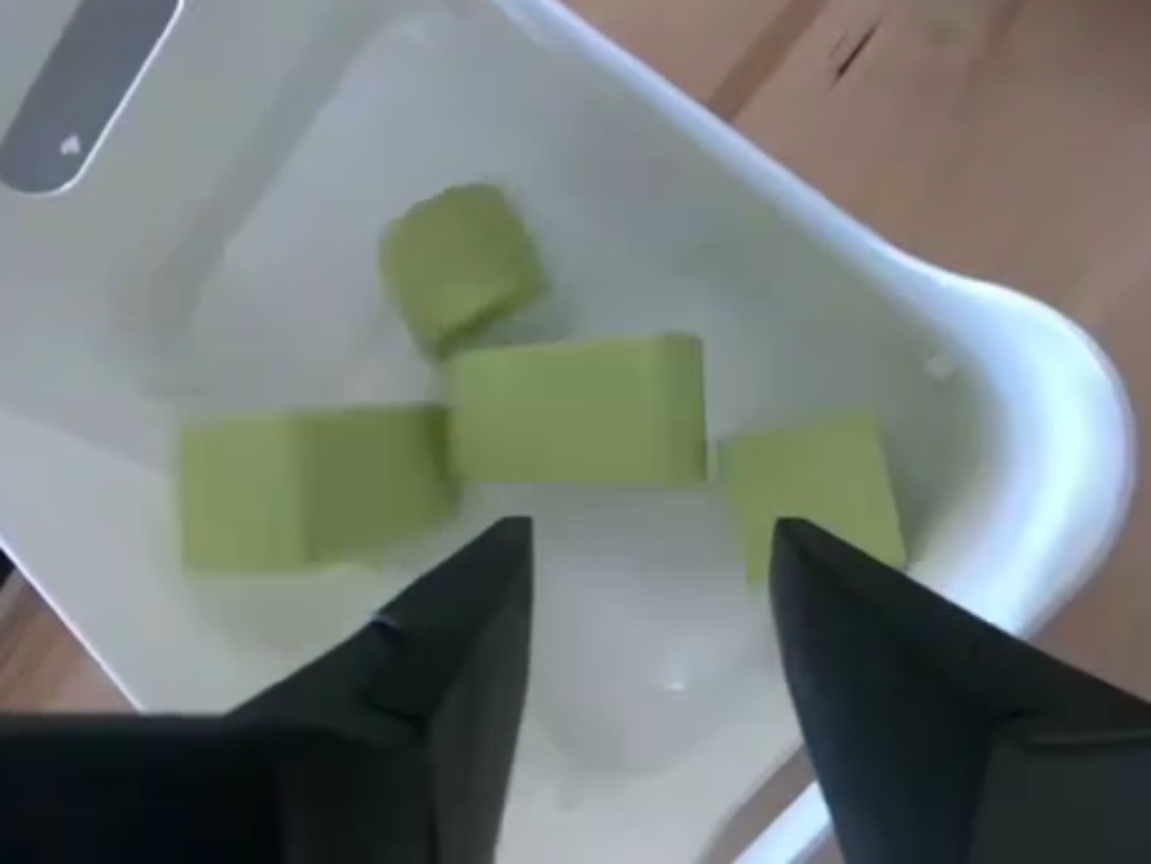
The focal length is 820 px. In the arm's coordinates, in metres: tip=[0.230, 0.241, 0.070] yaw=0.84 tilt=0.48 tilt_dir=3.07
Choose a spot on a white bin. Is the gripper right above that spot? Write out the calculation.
White bin: pixel (122, 301)
Spot straight below the gripper: (733, 518)
Offset right in the picture: about -0.155 m
Offset up in the picture: about 0.053 m
Picture right, in the arm's axes = (cos(yaw), sin(yaw)) = (cos(0.84), sin(0.84)) = (0.667, 0.745)
Picture up, in the arm's axes = (-sin(yaw), cos(yaw)) = (-0.745, 0.667)
Move = offset right * picture right + offset up * picture up = -0.155 * (0.667, 0.745) + 0.053 * (-0.745, 0.667) = (-0.143, -0.080) m
New position = tip + move = (0.230, 0.241) + (-0.143, -0.080) = (0.087, 0.161) m
Length of the move = sqrt((-0.143)^2 + (-0.080)^2) = 0.164 m
Lined up (within 0.02 m)? 0.164 >= 0.02, so no
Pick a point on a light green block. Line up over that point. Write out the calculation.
Light green block: pixel (313, 484)
Spot straight below the gripper: (733, 518)
Offset right in the picture: about -0.077 m
Offset up in the picture: about 0.008 m
Picture right, in the arm's axes = (cos(yaw), sin(yaw)) = (cos(0.84), sin(0.84)) = (0.667, 0.745)
Picture up, in the arm's axes = (-sin(yaw), cos(yaw)) = (-0.745, 0.667)
Move = offset right * picture right + offset up * picture up = -0.077 * (0.667, 0.745) + 0.008 * (-0.745, 0.667) = (-0.057, -0.052) m
New position = tip + move = (0.230, 0.241) + (-0.057, -0.052) = (0.173, 0.189) m
Length of the move = sqrt((-0.057)^2 + (-0.052)^2) = 0.077 m
Already lined up (within 0.02 m)? 0.077 >= 0.02, so no
